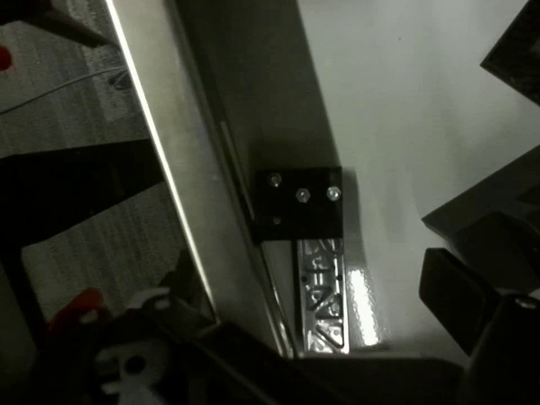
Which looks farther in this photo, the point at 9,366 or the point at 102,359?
the point at 9,366

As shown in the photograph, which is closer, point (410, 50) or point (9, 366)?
point (410, 50)

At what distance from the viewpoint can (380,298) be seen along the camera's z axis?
0.20 meters

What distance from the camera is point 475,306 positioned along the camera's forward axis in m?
0.13

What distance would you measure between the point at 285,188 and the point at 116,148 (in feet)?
1.48

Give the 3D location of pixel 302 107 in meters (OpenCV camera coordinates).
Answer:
(0.014, -0.041, 0.181)

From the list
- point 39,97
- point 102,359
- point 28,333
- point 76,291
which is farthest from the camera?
point 76,291

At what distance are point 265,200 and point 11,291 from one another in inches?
5.32

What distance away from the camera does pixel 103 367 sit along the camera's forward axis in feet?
0.32

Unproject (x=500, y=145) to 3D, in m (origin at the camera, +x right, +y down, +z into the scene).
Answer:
(0.095, -0.024, 0.181)

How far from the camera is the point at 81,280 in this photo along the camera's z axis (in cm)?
107.4

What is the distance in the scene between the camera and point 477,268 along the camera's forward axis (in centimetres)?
15.6

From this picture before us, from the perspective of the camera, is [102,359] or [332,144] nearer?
[102,359]

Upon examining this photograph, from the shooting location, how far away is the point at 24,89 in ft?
3.20

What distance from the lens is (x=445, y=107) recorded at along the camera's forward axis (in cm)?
17.8

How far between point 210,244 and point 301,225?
5.4 cm

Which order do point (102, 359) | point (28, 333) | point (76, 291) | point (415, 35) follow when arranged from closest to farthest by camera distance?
point (102, 359) → point (415, 35) → point (28, 333) → point (76, 291)

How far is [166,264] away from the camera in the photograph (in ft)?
3.48

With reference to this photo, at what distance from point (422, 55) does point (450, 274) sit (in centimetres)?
8.9

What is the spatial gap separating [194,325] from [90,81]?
1.01 metres

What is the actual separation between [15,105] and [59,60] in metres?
0.17

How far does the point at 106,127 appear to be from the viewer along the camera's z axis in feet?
3.25

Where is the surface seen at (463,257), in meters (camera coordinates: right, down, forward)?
(0.070, 0.020, 0.156)
